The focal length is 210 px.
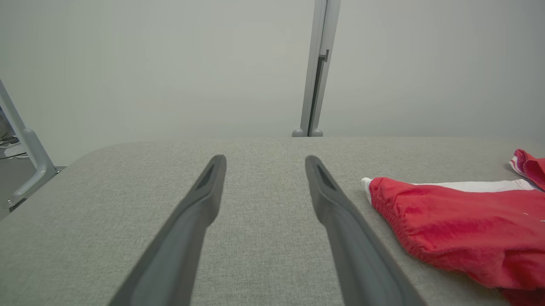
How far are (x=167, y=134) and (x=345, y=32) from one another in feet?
2.198

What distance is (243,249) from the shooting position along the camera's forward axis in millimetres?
209

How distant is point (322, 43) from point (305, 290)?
2.038ft

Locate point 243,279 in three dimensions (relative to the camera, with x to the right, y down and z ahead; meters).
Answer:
(-0.026, 0.122, 0.186)

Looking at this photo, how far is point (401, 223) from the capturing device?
204mm

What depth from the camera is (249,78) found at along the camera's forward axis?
2.138 ft

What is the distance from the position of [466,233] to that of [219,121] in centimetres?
67.4

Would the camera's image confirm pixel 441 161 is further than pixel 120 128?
No

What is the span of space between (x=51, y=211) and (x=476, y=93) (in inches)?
44.17

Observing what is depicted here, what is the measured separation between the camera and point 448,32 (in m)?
0.594

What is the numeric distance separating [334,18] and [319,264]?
0.619 metres

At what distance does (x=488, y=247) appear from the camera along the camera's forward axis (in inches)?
6.04

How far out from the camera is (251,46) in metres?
0.604

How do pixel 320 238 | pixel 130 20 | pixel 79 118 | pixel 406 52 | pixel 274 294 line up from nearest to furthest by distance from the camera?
pixel 274 294
pixel 320 238
pixel 130 20
pixel 406 52
pixel 79 118

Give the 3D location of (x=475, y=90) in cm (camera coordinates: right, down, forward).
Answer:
(70.2, -19.1, 68.9)

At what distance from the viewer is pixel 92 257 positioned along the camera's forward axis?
0.200m

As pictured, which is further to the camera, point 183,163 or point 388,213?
point 183,163

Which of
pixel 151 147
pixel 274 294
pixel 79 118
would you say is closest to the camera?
pixel 274 294

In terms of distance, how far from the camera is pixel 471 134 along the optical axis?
0.780 meters

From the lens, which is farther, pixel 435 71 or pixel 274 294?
pixel 435 71

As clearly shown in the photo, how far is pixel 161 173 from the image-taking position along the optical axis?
1.050ft

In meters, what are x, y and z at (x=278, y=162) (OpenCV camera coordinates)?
(0.010, 0.028, 0.344)

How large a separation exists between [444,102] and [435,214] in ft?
2.356
